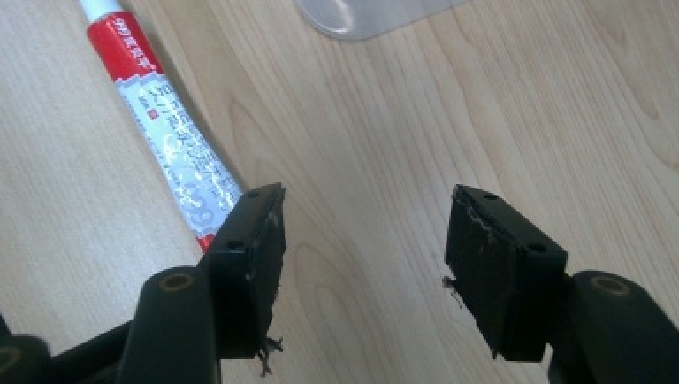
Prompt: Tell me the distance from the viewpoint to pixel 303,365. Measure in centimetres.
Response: approx. 18.4 centimetres

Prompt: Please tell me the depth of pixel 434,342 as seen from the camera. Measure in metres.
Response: approx. 0.199 metres

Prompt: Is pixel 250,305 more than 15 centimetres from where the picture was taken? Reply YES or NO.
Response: NO

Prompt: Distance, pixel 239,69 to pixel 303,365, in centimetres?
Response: approx. 14.5 centimetres

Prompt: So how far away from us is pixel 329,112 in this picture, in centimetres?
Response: approx. 19.2 centimetres

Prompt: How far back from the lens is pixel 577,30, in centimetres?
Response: approx. 22.6 centimetres

